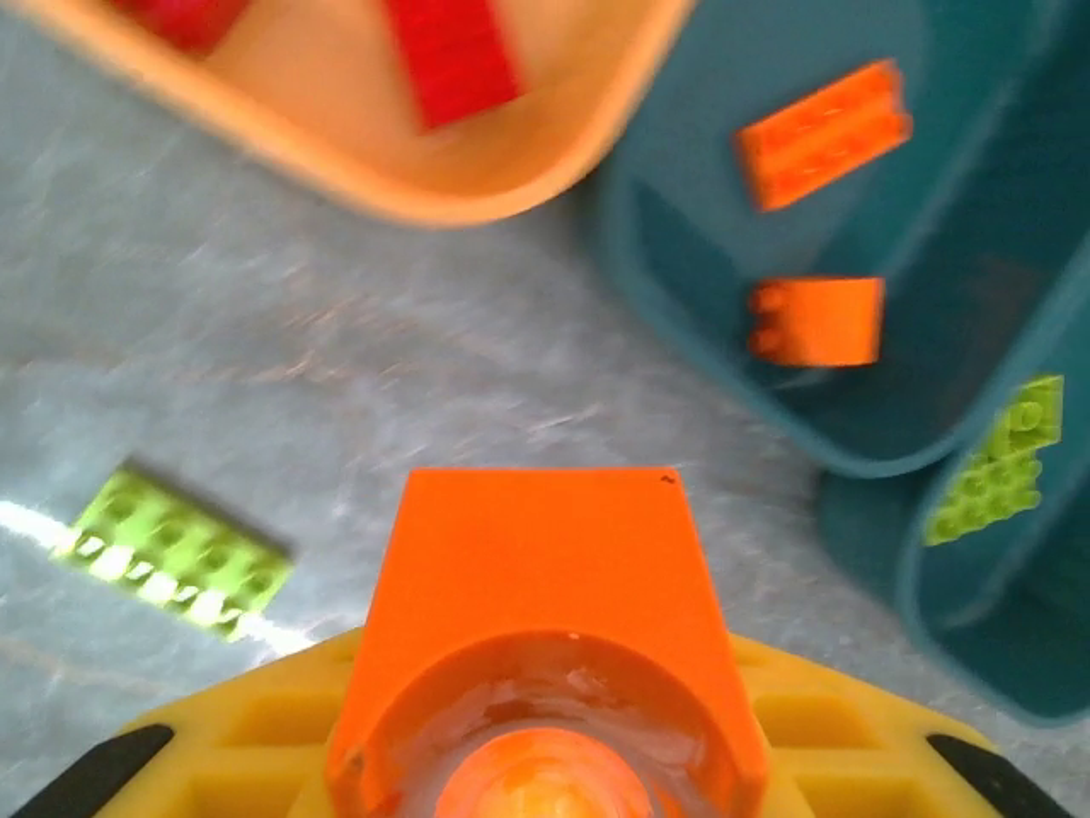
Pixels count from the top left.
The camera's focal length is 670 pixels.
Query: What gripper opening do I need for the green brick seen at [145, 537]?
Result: Roughly 35 mm.
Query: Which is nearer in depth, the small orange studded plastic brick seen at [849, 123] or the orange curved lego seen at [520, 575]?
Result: The orange curved lego.
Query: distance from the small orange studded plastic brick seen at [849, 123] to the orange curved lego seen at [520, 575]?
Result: Roughly 250 mm.
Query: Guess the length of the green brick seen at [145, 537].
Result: Roughly 63 mm.
